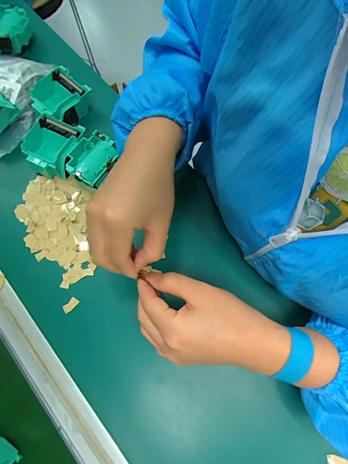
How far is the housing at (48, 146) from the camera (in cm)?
41.6
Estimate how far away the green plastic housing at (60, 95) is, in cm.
44.1
